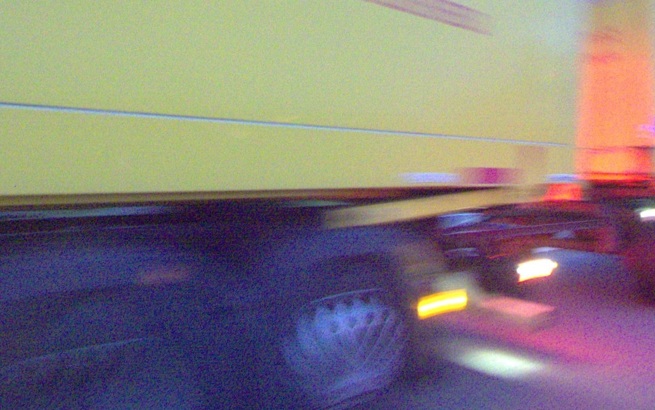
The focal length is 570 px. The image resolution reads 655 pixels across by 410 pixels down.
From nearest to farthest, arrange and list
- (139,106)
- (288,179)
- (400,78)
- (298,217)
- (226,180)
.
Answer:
1. (139,106)
2. (226,180)
3. (288,179)
4. (400,78)
5. (298,217)

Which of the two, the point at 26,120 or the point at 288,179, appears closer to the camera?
the point at 26,120

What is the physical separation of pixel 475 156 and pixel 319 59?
1.33 metres

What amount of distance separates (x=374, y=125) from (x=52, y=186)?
1587 mm

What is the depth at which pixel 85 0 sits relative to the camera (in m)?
1.95

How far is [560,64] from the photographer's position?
164 inches

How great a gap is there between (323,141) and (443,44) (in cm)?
104

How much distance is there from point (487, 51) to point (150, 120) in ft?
7.52

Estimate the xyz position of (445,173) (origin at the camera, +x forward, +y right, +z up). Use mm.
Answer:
(3339, 689, 183)

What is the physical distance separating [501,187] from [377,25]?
1.61 metres

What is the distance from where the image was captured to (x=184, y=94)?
2229 millimetres

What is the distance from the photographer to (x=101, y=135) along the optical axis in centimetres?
202

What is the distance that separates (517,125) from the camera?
380cm

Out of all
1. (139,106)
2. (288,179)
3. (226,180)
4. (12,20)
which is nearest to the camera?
(12,20)

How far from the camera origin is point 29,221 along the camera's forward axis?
2.50 m

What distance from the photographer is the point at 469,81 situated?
11.3ft

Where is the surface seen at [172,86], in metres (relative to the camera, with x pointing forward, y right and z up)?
(2.18, -0.60, 0.44)

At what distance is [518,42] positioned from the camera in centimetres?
376

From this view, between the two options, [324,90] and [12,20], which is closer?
[12,20]

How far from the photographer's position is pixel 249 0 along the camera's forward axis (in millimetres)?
2374

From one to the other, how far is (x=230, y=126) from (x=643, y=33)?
5.05 meters

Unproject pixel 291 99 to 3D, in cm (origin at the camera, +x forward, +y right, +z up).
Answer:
(258, -16, 46)
